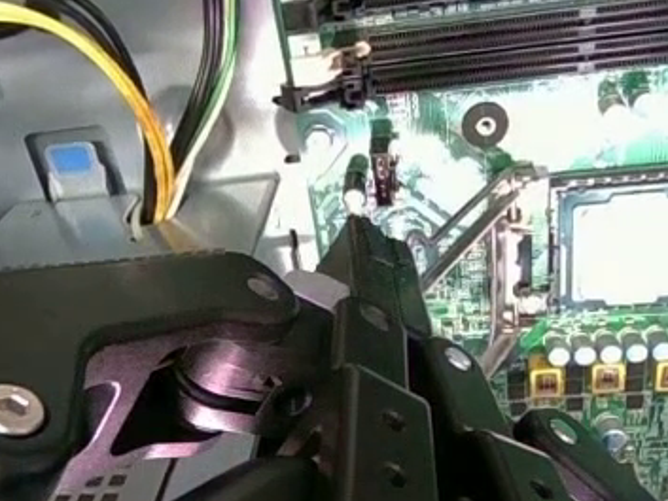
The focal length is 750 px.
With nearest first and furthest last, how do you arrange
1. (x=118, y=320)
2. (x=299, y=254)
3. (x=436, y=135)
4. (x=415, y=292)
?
(x=118, y=320)
(x=415, y=292)
(x=436, y=135)
(x=299, y=254)

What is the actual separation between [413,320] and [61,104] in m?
0.136

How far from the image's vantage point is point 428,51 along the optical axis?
186mm

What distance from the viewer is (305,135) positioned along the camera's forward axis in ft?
0.669

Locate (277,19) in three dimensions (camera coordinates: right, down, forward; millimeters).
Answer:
(-14, -56, 188)

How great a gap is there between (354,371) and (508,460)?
0.023m

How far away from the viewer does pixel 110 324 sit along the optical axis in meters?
0.088

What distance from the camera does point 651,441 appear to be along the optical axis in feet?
0.809

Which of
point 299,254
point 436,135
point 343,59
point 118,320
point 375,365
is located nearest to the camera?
point 118,320

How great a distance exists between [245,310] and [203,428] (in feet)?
0.070

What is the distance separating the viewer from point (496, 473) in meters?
0.093

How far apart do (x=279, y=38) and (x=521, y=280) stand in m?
0.095

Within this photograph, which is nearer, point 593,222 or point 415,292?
point 415,292

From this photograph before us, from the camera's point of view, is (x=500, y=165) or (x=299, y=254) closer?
(x=500, y=165)

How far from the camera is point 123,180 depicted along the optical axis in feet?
0.748

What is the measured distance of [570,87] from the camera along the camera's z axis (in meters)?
0.191

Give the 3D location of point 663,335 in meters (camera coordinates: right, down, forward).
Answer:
(0.097, 0.025, 0.220)

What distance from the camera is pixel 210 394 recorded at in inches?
4.39

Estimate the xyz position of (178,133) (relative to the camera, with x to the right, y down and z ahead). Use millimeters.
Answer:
(-40, -30, 194)

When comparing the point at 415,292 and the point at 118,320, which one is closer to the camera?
the point at 118,320

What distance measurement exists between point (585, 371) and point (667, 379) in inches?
0.92

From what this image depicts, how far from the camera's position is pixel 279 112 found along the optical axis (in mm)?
213

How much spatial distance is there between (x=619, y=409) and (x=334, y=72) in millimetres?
145
